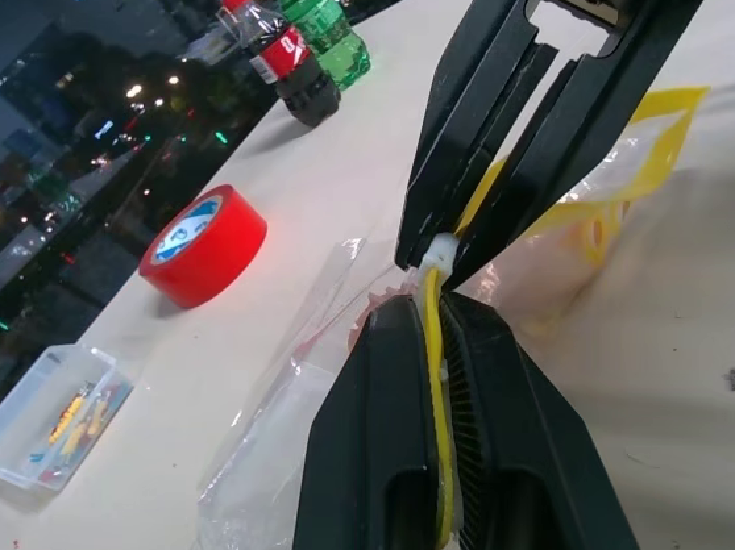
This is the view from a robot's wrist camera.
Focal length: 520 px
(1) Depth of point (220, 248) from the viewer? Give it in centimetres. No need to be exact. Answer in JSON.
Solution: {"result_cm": 41}
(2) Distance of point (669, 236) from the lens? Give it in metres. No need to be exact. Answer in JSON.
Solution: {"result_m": 0.19}
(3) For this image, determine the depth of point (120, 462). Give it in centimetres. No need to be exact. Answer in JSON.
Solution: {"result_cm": 33}
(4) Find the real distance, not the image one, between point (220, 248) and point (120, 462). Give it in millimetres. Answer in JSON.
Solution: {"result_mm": 167}
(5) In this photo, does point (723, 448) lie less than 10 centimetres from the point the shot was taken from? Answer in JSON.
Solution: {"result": false}
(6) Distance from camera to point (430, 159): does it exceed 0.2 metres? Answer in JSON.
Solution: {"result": false}
